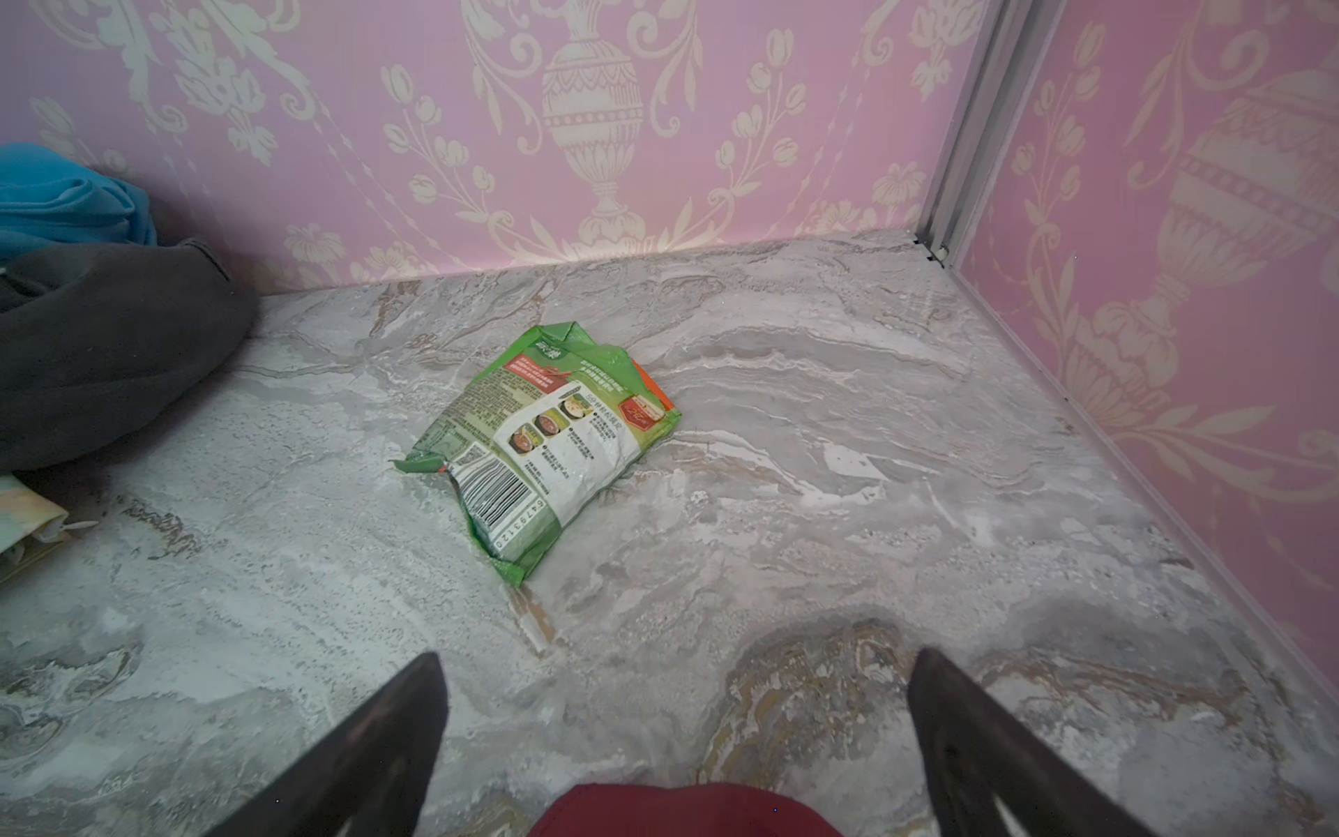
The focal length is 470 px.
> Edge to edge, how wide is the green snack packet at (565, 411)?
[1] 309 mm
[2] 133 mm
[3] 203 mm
2
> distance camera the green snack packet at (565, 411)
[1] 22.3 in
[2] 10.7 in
2
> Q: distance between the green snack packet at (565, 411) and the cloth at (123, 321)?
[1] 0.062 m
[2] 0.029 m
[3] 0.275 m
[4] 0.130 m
3
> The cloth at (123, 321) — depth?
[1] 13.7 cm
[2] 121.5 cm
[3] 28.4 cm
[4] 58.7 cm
3
